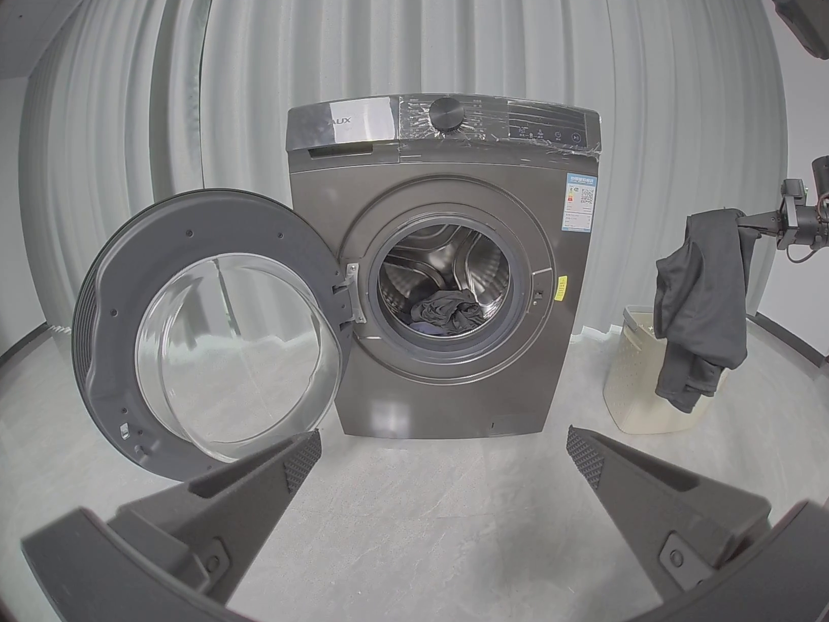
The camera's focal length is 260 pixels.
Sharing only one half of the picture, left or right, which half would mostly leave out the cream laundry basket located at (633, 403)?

Left

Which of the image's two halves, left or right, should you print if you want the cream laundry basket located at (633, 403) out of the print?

Left

